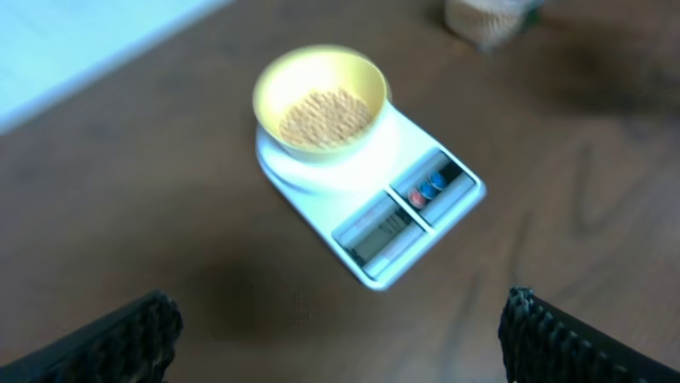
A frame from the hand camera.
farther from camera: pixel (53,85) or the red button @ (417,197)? pixel (53,85)
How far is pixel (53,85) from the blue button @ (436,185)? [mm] about 495 mm
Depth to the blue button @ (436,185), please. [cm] about 33 cm
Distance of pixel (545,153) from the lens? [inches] about 14 in
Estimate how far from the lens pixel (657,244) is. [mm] about 307 mm
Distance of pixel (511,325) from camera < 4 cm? no
